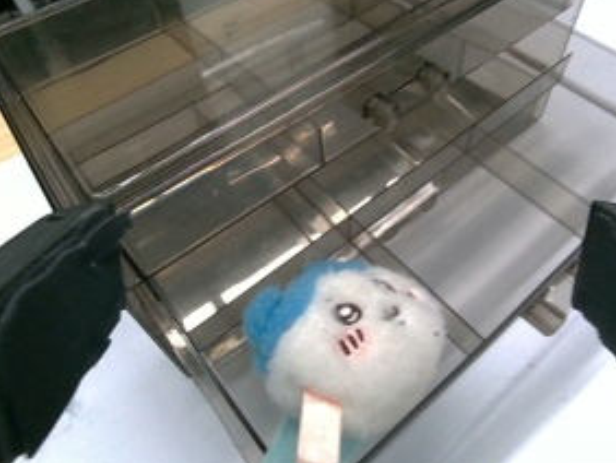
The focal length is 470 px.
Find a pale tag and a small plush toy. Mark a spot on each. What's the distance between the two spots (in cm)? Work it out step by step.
Pale tag: pixel (322, 411), depth ≈ 11.7 cm
Small plush toy: pixel (344, 330), depth ≈ 12.7 cm
Offset across the image ≈ 1.9 cm
Depth offset = 12.7 - 11.7 = 1.0 cm
Total distance = √(offset across the image² + depth offset²) = √(1.9² + 1.0²) = 2.1 cm
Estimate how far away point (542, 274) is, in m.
0.214
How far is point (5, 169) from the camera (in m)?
0.290
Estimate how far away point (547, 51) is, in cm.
22.0
